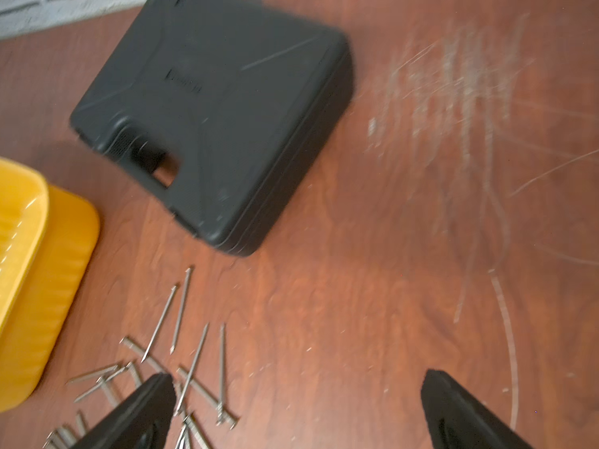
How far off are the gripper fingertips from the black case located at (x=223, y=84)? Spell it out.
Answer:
twenty-two centimetres
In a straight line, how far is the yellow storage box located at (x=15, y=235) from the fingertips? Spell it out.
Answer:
forty-four centimetres
